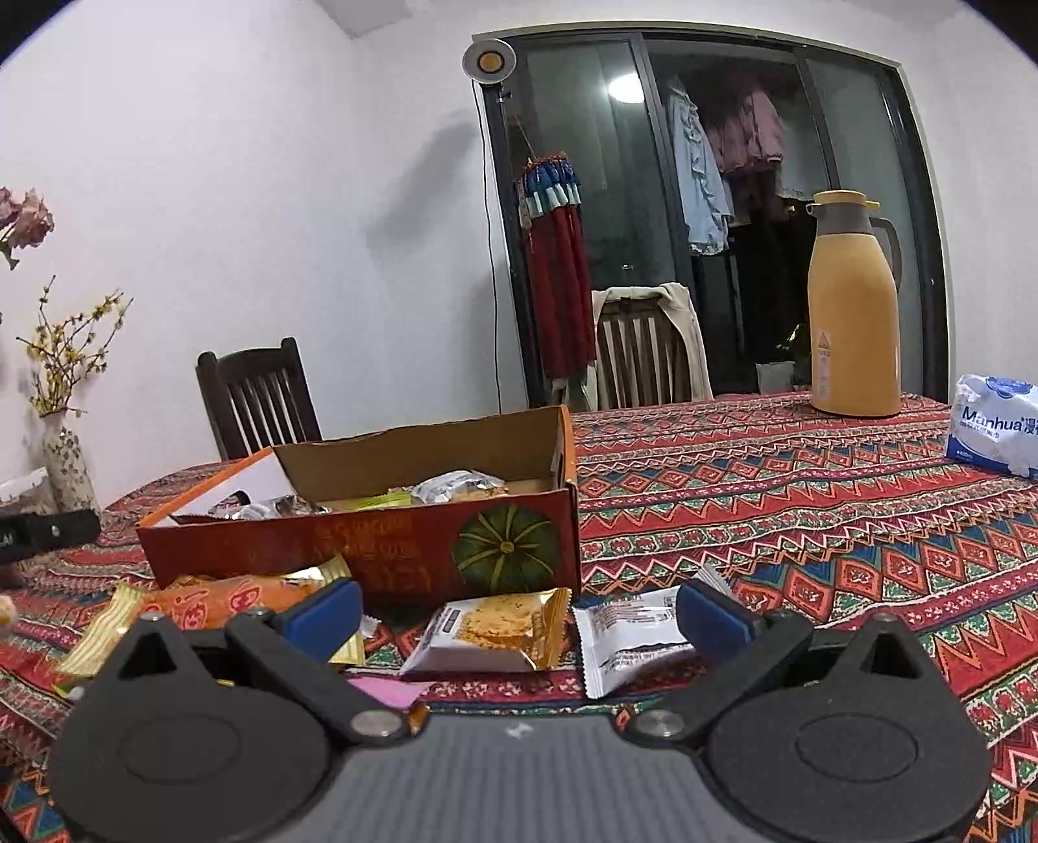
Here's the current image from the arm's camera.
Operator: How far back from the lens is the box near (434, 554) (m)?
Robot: I'd estimate 0.265 meters.
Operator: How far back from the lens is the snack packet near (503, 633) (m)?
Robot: I'd estimate 0.223 meters.
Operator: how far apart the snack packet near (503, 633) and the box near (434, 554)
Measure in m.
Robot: Best guess: 0.066 meters.
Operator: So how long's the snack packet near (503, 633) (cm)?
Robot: 7.4 centimeters, roughly.
